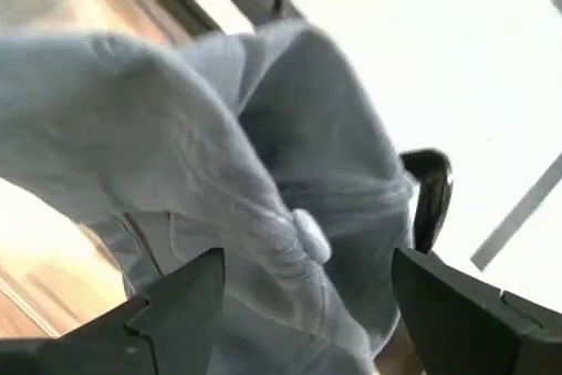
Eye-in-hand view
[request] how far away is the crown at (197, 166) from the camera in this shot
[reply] Roughly 9.4cm
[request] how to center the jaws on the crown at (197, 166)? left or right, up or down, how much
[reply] 3.2cm left; 3.1cm up
